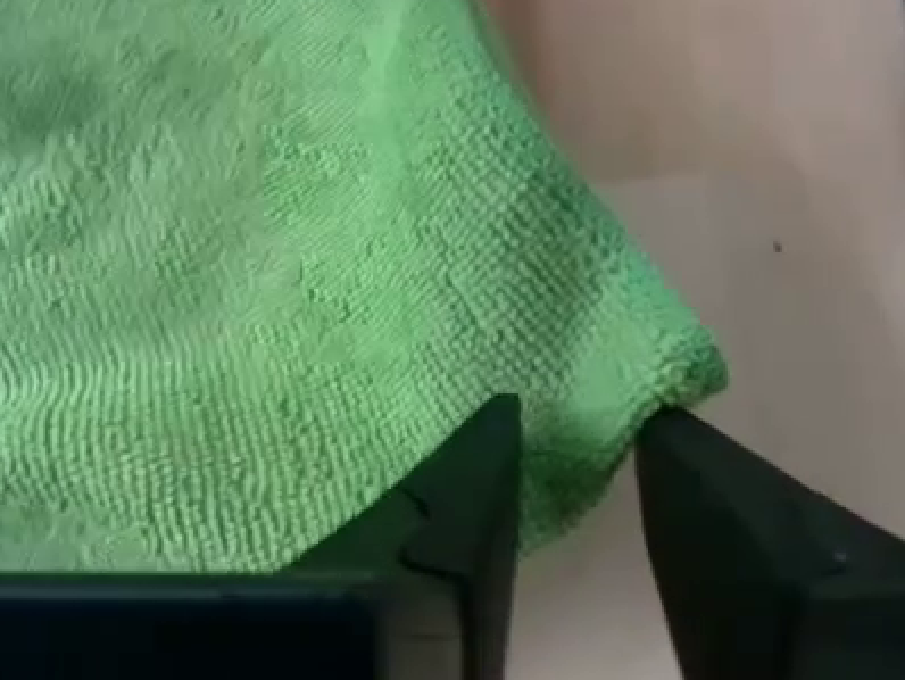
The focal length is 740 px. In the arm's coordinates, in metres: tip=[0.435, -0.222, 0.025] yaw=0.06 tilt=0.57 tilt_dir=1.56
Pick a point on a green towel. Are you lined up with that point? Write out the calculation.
Green towel: pixel (203, 230)
Where the gripper would land: (592, 433)
Offset right in the picture: about -0.070 m
Offset up in the picture: about 0.039 m
Picture right, in the arm's axes = (cos(yaw), sin(yaw)) = (cos(0.06), sin(0.06)) = (0.998, 0.060)
Picture up, in the arm's axes = (-sin(yaw), cos(yaw)) = (-0.060, 0.998)
Move = offset right * picture right + offset up * picture up = -0.070 * (0.998, 0.060) + 0.039 * (-0.060, 0.998) = (-0.072, 0.035) m
Goal = tip + move = (0.435, -0.222) + (-0.072, 0.035) = (0.363, -0.187) m
Length of the move = sqrt((-0.072)^2 + 0.035^2) = 0.080 m
Lined up (within 0.02 m)? 0.080 >= 0.02, so no
